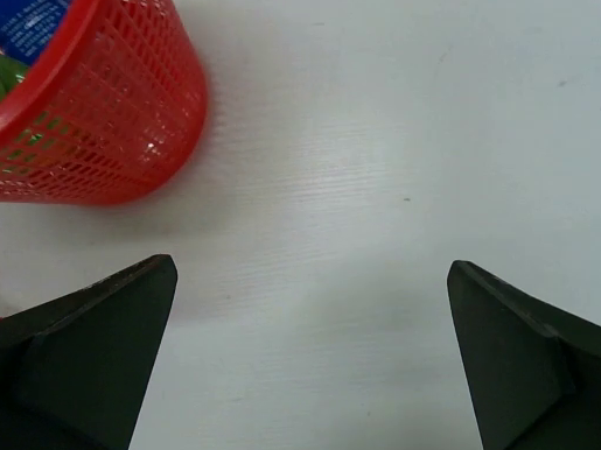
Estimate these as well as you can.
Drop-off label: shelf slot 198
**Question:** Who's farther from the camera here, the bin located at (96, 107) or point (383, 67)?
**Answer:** point (383, 67)

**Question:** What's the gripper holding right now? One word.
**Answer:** Nothing

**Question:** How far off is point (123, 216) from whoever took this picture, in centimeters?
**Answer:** about 40.1 cm

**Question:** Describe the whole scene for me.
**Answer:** A pale, slightly marked surface fills most of the view. A red plastic basket with slotted sides sits at the top left, partly cut off, with something blue and something green inside. Two dark gripper fingers come in from the lower left and lower right.

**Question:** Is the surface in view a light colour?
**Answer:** Yes, it's a whitish surface.

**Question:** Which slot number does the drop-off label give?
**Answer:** The label gives slot 198.

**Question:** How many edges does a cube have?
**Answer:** 12 edges

